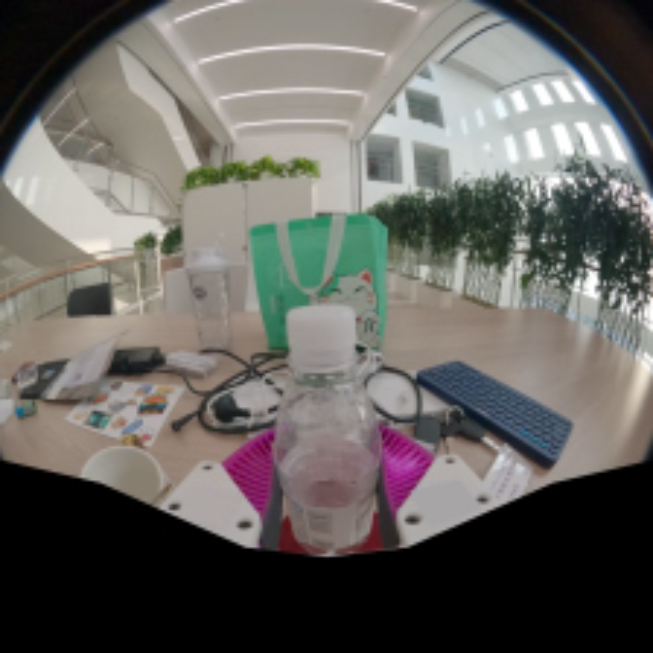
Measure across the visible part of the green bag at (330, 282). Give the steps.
Actual size: about 23.5 cm
Endpoints: (257, 282), (383, 282)
Size in the image = 383 - 257 = 126 px
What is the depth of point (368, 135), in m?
5.854
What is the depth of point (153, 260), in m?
2.652
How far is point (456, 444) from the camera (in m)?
0.241
